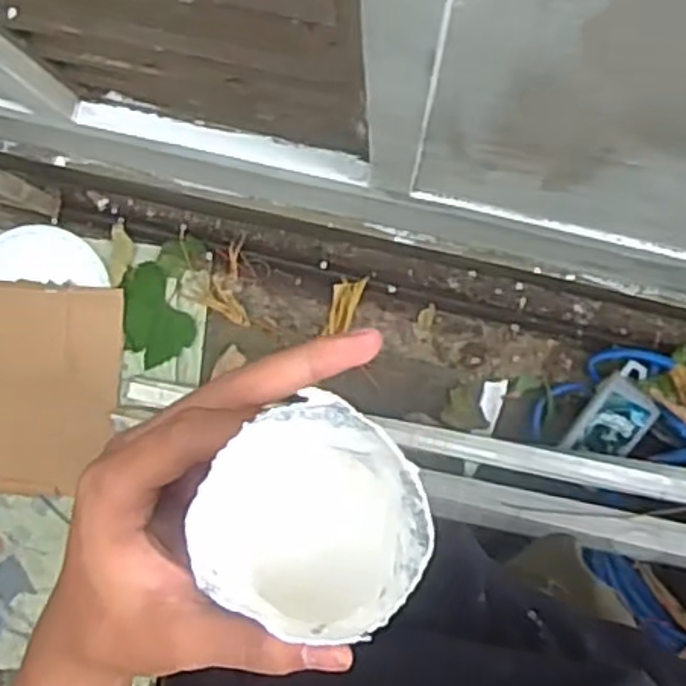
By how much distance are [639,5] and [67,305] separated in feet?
4.251

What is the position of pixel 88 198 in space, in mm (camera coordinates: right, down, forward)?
(-475, -271, 1550)

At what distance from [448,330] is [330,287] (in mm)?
223

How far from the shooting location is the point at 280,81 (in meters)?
0.752

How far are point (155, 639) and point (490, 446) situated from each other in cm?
101.0

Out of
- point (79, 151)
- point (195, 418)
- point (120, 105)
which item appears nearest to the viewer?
point (195, 418)

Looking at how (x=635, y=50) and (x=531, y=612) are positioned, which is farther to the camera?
(x=531, y=612)

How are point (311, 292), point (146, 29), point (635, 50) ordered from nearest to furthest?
point (635, 50) → point (146, 29) → point (311, 292)

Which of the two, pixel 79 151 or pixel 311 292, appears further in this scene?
pixel 311 292

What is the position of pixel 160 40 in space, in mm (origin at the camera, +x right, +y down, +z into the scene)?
(-153, -253, 701)

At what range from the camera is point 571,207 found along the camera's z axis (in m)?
0.967

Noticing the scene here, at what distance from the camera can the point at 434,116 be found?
0.673 m

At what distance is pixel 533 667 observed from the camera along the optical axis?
0.461m

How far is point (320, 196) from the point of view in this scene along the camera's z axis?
4.322 ft

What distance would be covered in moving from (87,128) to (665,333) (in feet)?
3.304

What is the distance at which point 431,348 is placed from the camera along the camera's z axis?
1.538 m

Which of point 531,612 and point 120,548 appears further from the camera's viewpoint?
point 531,612

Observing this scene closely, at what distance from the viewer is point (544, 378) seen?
1512 mm

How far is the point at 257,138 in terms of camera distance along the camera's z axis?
3.295ft

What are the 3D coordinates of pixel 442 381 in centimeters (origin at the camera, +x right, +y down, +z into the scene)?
(17.4, 6.9, 154.4)

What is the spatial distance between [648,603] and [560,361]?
1.384ft

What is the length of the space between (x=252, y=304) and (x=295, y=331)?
9.5 centimetres

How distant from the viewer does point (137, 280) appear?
154.8cm
